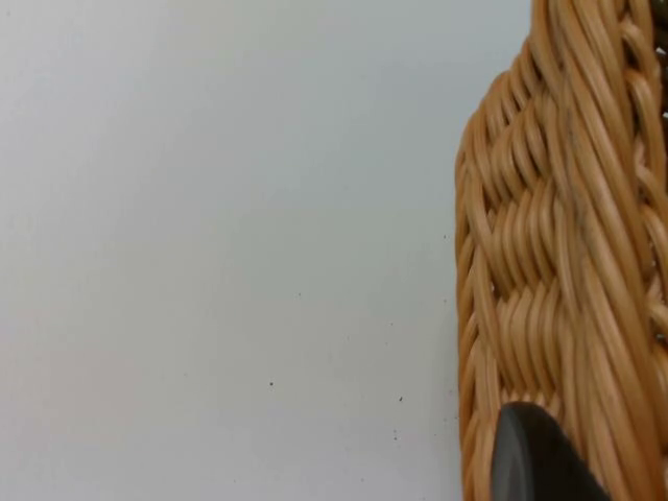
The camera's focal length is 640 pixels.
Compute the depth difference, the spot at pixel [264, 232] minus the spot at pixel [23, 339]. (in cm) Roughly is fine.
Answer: 4cm
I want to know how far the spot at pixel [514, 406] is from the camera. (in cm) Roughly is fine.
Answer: 11cm
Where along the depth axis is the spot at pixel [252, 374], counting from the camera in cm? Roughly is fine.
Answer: 24cm
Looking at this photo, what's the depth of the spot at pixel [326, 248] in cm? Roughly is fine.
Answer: 26cm
